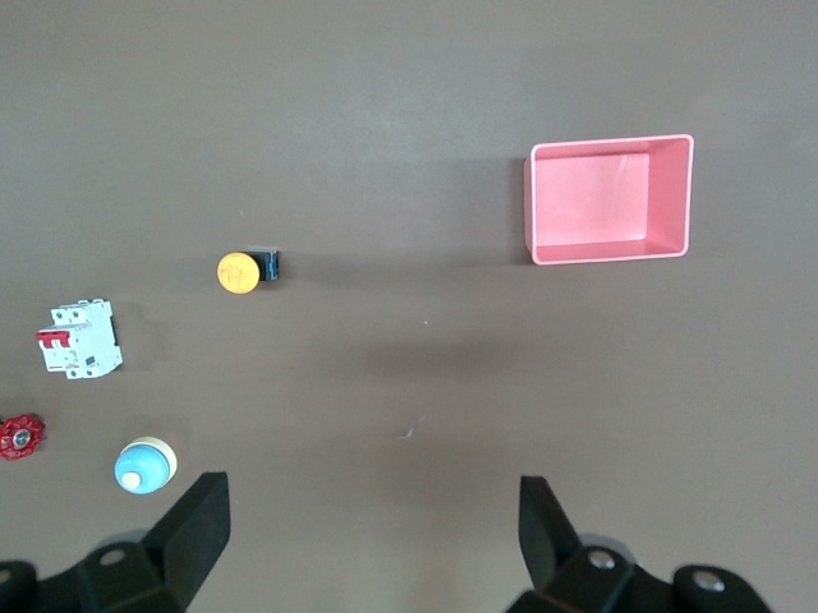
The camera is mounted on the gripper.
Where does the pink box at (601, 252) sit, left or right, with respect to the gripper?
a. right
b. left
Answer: a.
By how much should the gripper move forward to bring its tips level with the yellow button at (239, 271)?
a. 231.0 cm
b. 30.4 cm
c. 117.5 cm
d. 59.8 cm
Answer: b.
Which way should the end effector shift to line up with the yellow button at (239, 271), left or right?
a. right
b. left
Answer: b.
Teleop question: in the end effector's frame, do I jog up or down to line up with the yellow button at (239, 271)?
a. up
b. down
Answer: a.
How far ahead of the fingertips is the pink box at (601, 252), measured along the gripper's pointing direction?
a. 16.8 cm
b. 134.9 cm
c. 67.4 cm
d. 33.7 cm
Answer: d.
